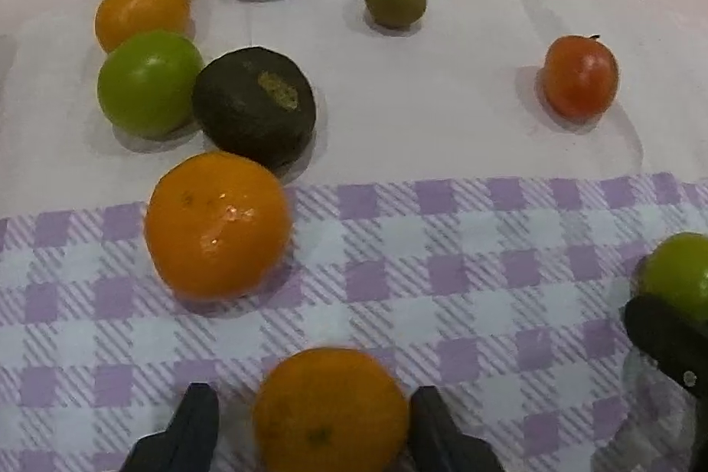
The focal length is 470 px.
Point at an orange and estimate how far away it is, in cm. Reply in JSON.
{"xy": [331, 417], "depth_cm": 10.5}
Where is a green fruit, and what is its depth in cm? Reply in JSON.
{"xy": [145, 86], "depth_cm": 13.8}
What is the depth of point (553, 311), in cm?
14.1
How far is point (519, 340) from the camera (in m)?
0.14
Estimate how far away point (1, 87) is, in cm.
17.1
